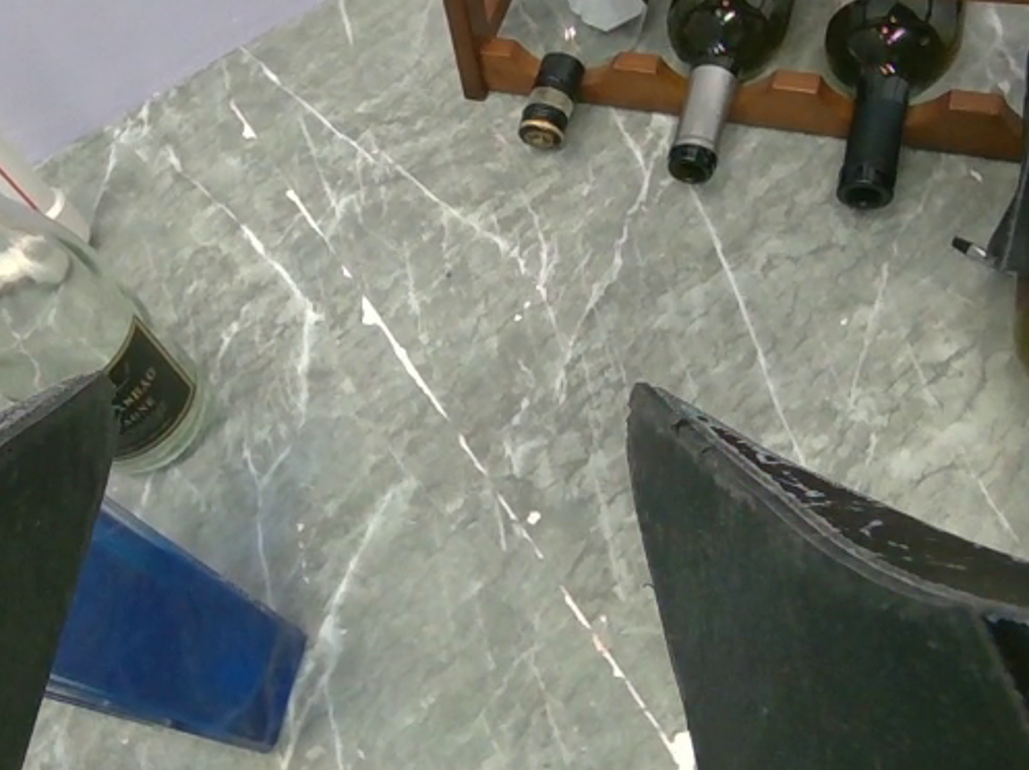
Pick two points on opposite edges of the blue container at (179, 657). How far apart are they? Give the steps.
Physical size ≈ 5.8 cm
Opposite edges: (159, 723), (206, 567)
Size in the image = √((206 − 159)² + (723 − 567)²) = 163 px
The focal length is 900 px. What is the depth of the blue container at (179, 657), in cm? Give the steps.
Depth = focal length × physical size ÷ size in the image = 900 × 5.8 ÷ 163 = 32.0 cm
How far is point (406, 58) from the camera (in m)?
0.67
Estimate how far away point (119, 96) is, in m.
0.70
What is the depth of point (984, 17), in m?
0.58
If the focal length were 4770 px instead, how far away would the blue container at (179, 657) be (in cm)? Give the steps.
Depth = focal length × physical size ÷ size in the image = 4770 × 5.8 ÷ 163 = 169.7 cm
